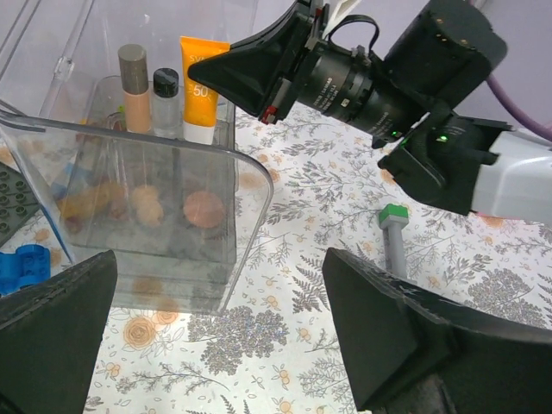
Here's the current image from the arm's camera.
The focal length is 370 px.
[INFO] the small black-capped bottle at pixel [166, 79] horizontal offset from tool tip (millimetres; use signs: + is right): -66
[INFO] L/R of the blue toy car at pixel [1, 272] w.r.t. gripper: left
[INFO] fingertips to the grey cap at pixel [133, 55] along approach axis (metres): 0.300
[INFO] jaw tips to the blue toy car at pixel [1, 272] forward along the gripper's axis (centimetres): 14.8
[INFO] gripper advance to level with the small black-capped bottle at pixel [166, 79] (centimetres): 30.4
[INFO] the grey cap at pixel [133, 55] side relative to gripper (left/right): left
